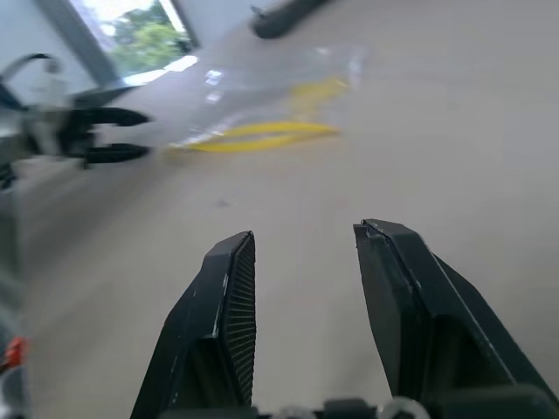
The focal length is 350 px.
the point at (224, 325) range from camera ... 63 mm
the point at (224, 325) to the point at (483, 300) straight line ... 47 mm
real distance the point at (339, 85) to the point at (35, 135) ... 339 mm
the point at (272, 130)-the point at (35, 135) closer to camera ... the point at (272, 130)
